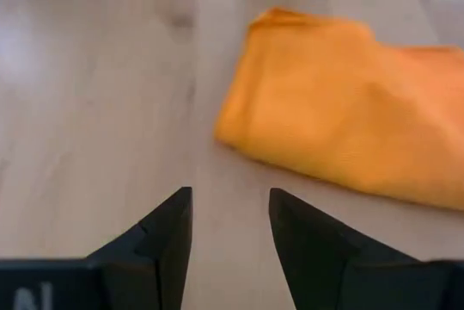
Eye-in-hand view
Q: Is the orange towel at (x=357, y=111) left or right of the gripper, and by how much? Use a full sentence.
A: Centering the tool tip on the orange towel calls for a sideways translation of 9.5 centimetres to the right.
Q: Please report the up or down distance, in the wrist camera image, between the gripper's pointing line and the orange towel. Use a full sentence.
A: Measured in the wrist cam image, the orange towel's vertical distance from the end effector's aim line is 1.5 centimetres up.
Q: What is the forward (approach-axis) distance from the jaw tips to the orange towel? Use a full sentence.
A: The along-axis distance from the fingertips to the orange towel works out to 10.3 centimetres.
